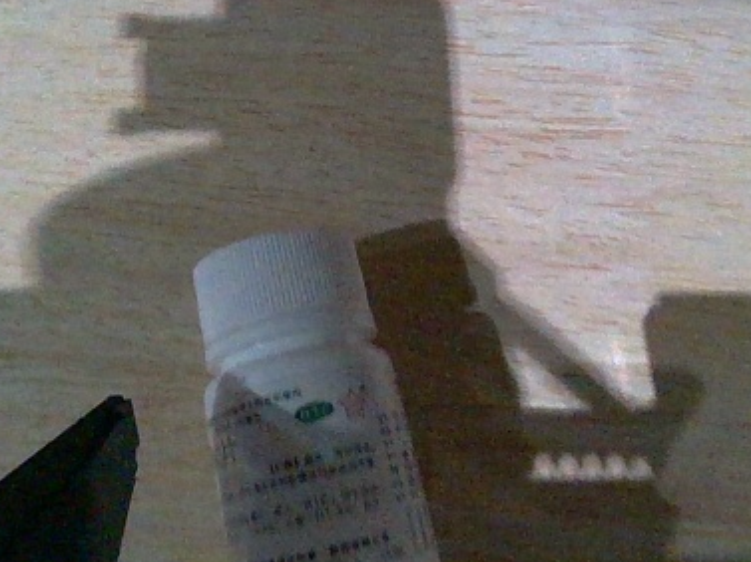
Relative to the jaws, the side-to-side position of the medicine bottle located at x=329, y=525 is 1.6 cm to the left.
